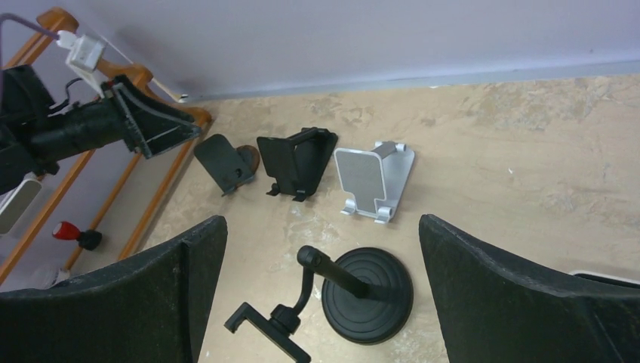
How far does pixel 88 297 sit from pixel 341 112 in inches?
21.01

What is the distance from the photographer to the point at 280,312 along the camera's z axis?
271 millimetres

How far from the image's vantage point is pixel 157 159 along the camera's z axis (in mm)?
754

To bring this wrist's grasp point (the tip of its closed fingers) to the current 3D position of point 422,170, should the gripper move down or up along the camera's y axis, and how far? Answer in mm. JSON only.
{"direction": "up", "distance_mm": 37}

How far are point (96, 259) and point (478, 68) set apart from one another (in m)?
0.800

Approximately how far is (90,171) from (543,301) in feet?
2.830

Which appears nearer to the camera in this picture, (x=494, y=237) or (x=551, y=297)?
(x=551, y=297)

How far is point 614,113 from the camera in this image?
37.1 centimetres

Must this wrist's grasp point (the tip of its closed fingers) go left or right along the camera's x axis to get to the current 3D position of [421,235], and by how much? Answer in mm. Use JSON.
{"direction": "right", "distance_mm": 44}

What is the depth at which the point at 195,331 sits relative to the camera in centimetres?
11.4

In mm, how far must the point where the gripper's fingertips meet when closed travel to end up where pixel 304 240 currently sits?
334

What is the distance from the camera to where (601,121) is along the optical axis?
1.224 ft

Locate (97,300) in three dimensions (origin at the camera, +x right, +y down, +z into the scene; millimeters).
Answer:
(-46, 23, 65)

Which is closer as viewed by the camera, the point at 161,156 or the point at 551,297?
the point at 551,297

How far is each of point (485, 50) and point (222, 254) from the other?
0.478 metres

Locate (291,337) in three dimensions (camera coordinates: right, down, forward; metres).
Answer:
(-0.043, 0.190, 0.412)

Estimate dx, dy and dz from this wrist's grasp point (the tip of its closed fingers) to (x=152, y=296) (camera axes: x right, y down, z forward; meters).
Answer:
(-0.044, 0.013, -0.065)

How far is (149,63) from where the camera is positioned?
2.555ft

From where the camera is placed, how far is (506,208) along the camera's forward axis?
373mm

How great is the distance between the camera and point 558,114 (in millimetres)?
399

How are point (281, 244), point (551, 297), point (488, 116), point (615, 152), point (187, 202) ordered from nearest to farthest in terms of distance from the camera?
1. point (551, 297)
2. point (615, 152)
3. point (488, 116)
4. point (281, 244)
5. point (187, 202)

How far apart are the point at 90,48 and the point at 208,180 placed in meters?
0.295

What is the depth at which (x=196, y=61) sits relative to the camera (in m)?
0.715

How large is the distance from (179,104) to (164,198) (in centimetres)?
29.8

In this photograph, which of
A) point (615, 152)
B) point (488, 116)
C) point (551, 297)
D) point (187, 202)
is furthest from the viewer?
point (187, 202)

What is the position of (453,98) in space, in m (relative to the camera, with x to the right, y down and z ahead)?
(0.187, -0.129, 0.479)

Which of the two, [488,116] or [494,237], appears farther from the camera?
[488,116]
